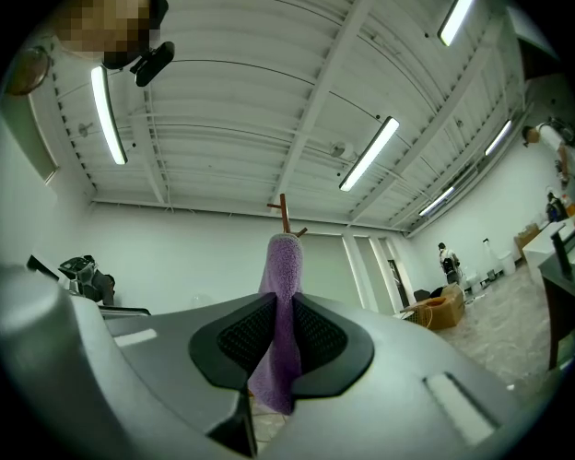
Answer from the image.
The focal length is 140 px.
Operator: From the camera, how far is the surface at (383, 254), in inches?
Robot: approx. 121.8 inches
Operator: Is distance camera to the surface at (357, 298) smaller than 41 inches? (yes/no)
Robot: no
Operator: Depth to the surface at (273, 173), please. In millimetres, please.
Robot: approx. 1918 millimetres
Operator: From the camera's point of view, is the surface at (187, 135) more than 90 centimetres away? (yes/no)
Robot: yes
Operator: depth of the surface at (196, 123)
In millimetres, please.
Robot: approx. 1132 millimetres
